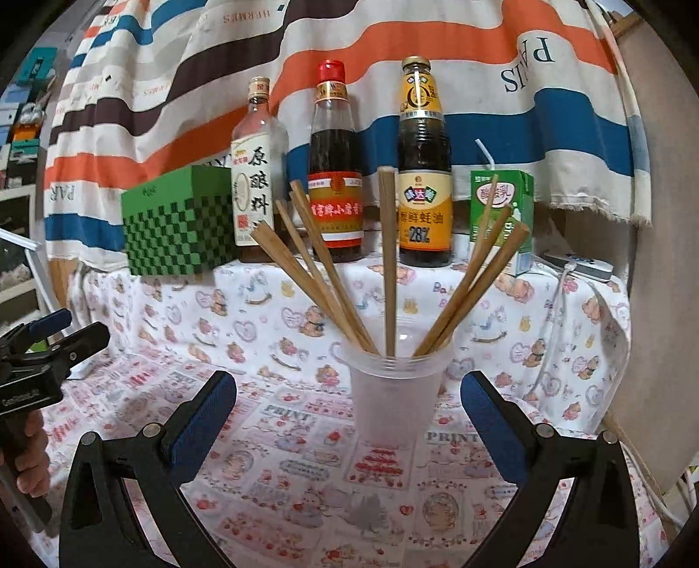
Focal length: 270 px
Pick the farther one: the spot at pixel (339, 371) or the desk at (280, 472). the spot at pixel (339, 371)
At what distance from the camera does the cup at (396, 393) appear? 19.2 cm
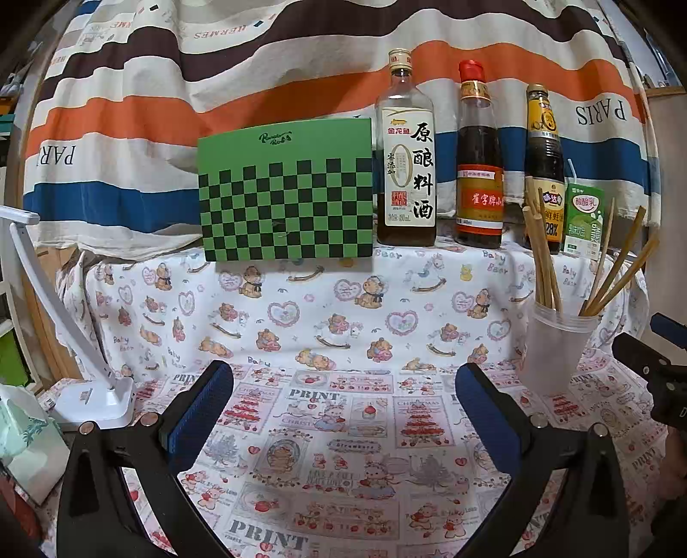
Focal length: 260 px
Pick the farther one: the green checkered box at (286, 191) or the rice wine bottle at (406, 172). the rice wine bottle
At what distance from the camera does the patterned tablecloth at (344, 429) appear? 21.6 cm
